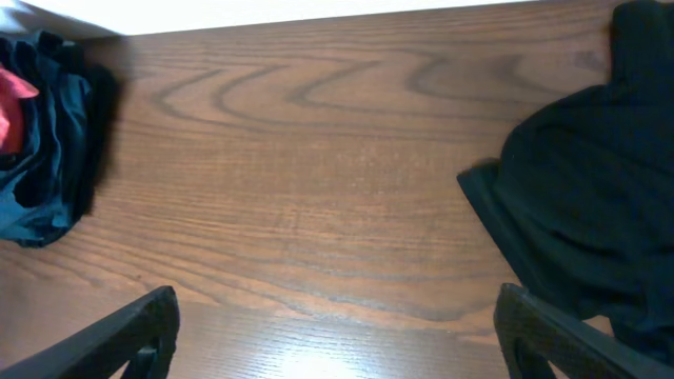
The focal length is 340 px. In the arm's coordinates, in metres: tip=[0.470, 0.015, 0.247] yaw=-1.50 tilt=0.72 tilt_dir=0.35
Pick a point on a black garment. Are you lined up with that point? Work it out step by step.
Black garment: pixel (47, 173)
Where the gripper would land if lowered straight down: (396, 288)
Error right in the picture ~ -0.376 m
Error up in the picture ~ 0.120 m
Picture right, in the arm's axes = (cos(yaw), sin(yaw)) = (cos(-1.50), sin(-1.50)) = (0.071, -0.997)
Picture up, in the arm's axes = (-sin(yaw), cos(yaw)) = (0.997, 0.071)
Move = error right * picture right + error up * picture up = -0.376 * (0.071, -0.997) + 0.120 * (0.997, 0.071) = (0.093, 0.383) m
Target = tip + move = (0.470, 0.015) + (0.093, 0.383) = (0.563, 0.398) m
Distance to move = sqrt(0.093**2 + 0.383**2) = 0.394 m
Lined up (within 0.02 m)? 0.394 >= 0.02, so no
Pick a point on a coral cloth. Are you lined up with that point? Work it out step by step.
Coral cloth: pixel (17, 90)
Where the gripper would land if lowered straight down: (396, 288)
Error right in the picture ~ -0.377 m
Error up in the picture ~ 0.198 m
Picture right, in the arm's axes = (cos(yaw), sin(yaw)) = (cos(-1.50), sin(-1.50)) = (0.071, -0.997)
Picture up, in the arm's axes = (-sin(yaw), cos(yaw)) = (0.997, 0.071)
Move = error right * picture right + error up * picture up = -0.377 * (0.071, -0.997) + 0.198 * (0.997, 0.071) = (0.171, 0.390) m
Target = tip + move = (0.470, 0.015) + (0.171, 0.390) = (0.641, 0.405) m
Distance to move = sqrt(0.171**2 + 0.390**2) = 0.426 m
Lined up (within 0.02 m)? 0.426 >= 0.02, so no
